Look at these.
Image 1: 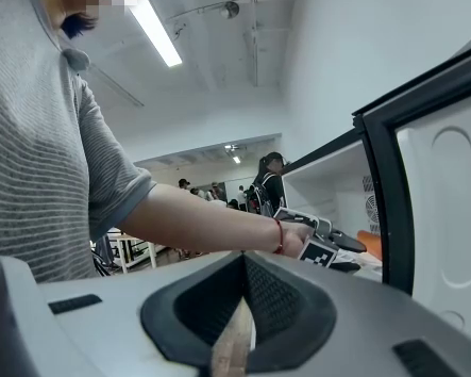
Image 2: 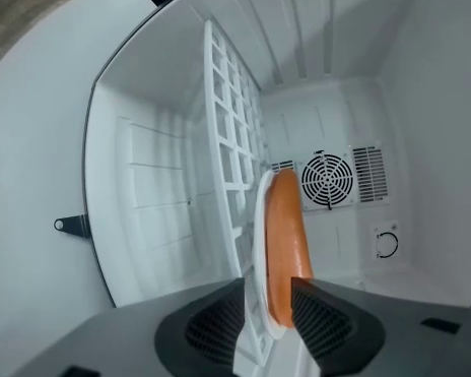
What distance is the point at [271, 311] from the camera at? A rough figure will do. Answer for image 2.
0.1 meters
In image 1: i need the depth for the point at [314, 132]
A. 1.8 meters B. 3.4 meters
A
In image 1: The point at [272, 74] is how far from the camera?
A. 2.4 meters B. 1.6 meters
A
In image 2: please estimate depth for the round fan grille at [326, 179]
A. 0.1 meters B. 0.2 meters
B
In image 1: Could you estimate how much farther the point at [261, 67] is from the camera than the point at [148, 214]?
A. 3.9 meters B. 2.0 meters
B
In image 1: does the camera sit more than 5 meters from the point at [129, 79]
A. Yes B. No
B
